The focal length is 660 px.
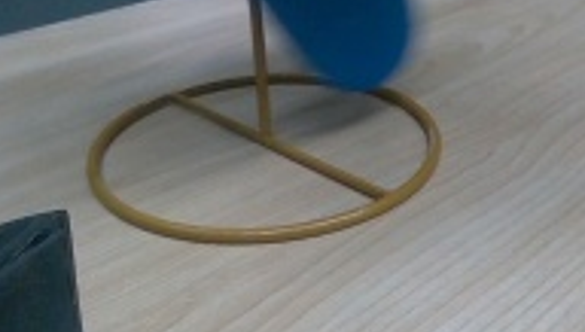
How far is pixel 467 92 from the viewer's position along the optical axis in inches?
13.94

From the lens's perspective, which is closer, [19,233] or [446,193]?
[19,233]

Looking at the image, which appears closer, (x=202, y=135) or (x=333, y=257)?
(x=333, y=257)

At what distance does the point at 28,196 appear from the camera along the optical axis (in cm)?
28.7

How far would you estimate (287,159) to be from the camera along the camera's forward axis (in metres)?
0.30

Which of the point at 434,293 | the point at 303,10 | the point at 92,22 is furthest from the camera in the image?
the point at 92,22

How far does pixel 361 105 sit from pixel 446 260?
0.14 meters

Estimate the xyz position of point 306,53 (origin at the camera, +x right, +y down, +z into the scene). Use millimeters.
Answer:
(7, -50, 304)

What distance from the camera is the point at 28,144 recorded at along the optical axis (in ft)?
1.08

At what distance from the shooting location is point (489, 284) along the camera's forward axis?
0.708ft

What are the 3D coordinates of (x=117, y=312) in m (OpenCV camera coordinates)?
(-0.057, 0.048, 0.217)

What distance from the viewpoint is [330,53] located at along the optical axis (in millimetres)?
306

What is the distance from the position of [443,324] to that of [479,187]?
3.40 inches

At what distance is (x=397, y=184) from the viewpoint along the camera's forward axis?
10.83 inches

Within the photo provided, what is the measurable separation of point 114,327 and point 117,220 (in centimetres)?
6.4

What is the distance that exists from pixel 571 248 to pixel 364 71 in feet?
0.43

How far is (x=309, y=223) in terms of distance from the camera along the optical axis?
0.25 m
